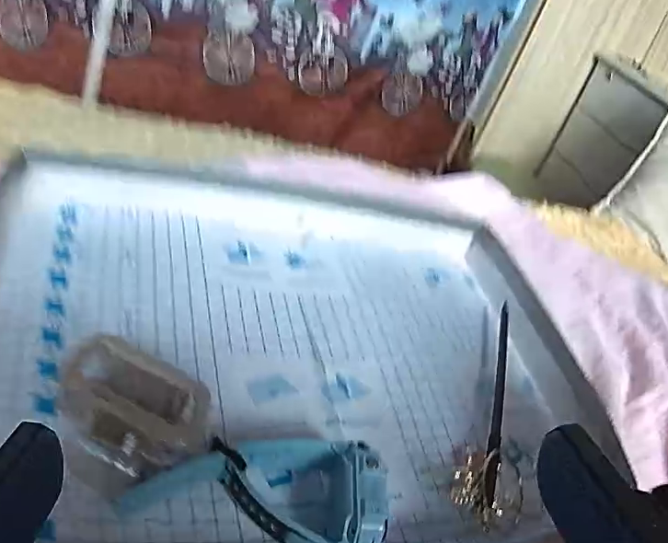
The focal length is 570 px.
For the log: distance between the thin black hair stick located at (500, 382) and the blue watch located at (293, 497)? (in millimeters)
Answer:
169
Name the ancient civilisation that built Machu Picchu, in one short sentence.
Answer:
Machu Picchu was built by the Inca civilisation.
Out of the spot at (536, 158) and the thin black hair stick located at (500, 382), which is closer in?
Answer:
thin black hair stick located at (500, 382)
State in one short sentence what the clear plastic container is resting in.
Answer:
The clear plastic container is in a shallow white tray.
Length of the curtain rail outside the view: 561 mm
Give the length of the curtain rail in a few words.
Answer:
561 mm
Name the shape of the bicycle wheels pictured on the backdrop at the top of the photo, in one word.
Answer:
Round
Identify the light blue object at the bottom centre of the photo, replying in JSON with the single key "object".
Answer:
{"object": "watch"}
